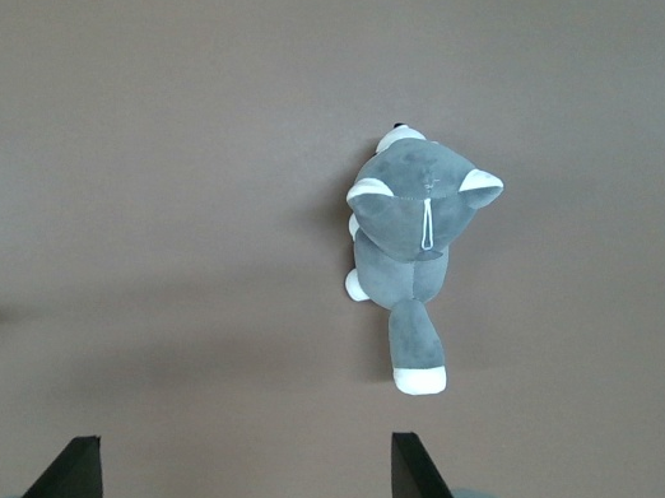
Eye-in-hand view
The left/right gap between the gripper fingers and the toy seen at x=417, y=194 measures 13.5 cm right.
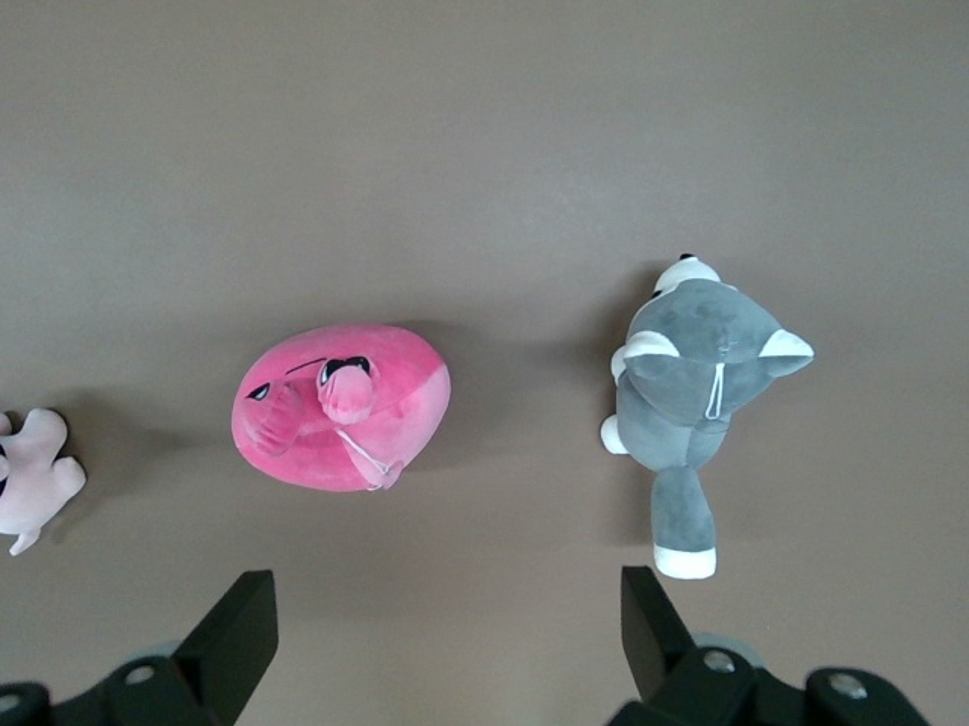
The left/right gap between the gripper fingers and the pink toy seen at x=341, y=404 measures 8.7 cm left.
